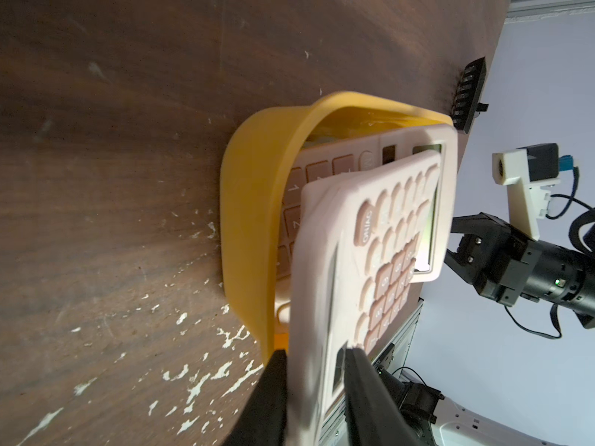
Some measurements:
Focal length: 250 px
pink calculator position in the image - (378, 251)
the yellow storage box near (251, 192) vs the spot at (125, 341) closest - The yellow storage box near (251, 192).
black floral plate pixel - Black floral plate not found.
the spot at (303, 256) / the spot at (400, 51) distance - 26.5 cm.
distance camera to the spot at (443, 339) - 71.0 cm.
